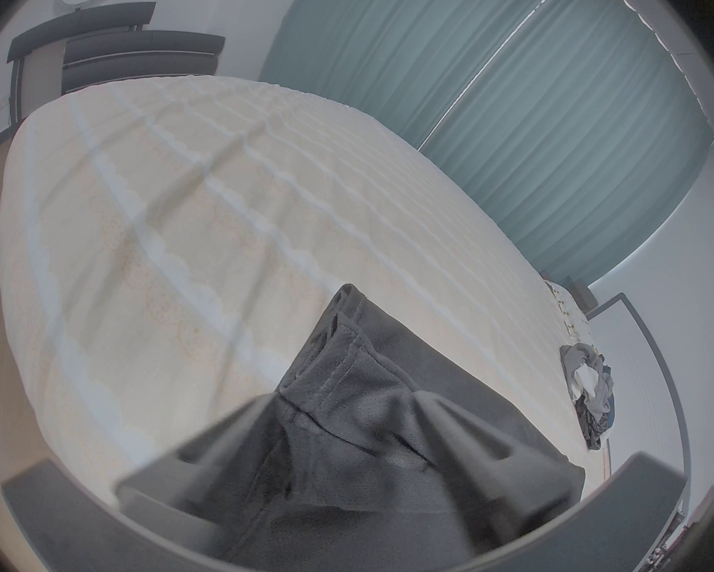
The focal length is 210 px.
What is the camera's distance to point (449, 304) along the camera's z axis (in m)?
0.243

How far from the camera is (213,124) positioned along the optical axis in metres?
0.207

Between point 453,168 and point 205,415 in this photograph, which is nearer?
point 205,415

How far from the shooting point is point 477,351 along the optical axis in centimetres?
22.3

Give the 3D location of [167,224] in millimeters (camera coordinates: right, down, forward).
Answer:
(-130, -44, 111)

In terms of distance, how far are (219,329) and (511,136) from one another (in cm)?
174.8

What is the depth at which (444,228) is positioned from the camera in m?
0.396

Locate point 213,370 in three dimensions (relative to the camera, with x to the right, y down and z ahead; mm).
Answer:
(-71, 42, 88)

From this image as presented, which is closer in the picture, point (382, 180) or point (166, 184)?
point (166, 184)

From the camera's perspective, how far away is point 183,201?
0.417 feet

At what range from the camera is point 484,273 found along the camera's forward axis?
389mm

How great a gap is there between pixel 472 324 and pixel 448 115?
5.075 ft

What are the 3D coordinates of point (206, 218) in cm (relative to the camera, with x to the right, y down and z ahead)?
(-11.1, -5.1, 13.3)

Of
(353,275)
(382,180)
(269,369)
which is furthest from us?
(382,180)

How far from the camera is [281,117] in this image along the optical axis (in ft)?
1.041

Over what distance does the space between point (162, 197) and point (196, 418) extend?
152 millimetres

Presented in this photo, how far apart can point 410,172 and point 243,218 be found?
1.760ft

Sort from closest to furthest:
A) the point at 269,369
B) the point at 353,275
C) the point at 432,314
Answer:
the point at 269,369 → the point at 353,275 → the point at 432,314

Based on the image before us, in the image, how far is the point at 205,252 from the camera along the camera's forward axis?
0.392ft

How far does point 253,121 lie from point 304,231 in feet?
0.853

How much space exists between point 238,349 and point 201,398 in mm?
32

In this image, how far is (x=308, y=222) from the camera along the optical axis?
190mm

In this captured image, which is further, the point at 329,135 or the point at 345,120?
the point at 345,120
